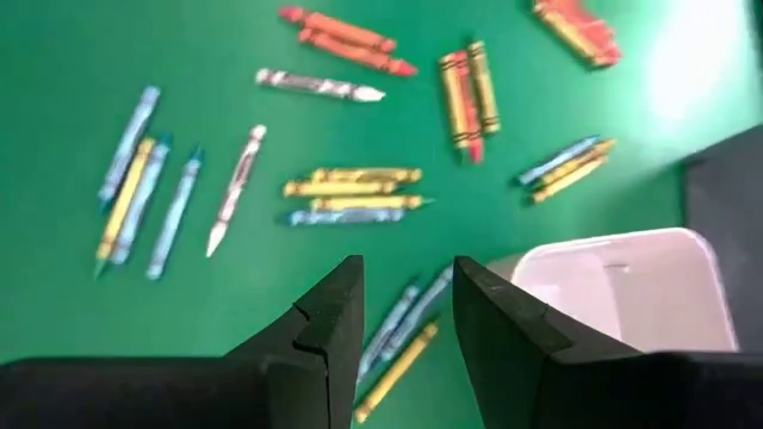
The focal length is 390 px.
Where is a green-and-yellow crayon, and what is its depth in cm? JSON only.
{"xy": [147, 144], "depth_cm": 25.5}
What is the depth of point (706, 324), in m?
0.240
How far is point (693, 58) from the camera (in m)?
0.370
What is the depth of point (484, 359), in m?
0.084
